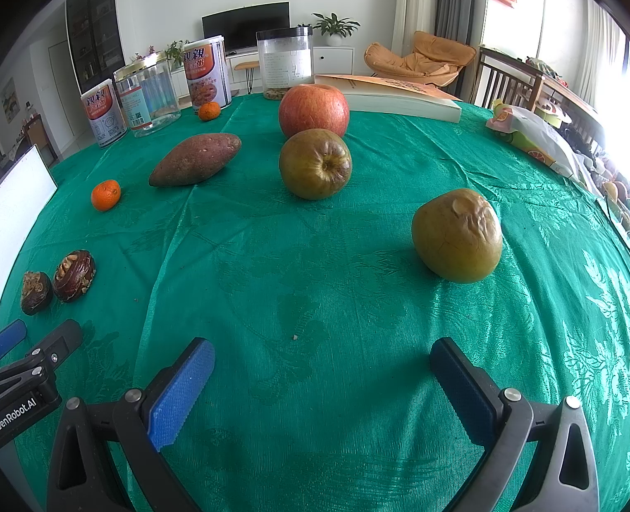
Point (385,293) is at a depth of 12.7cm.
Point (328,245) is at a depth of 14.8cm.
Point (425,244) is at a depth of 11.6cm.
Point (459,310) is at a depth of 11.8cm.
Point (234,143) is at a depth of 18.5cm.
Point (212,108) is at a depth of 28.1cm.
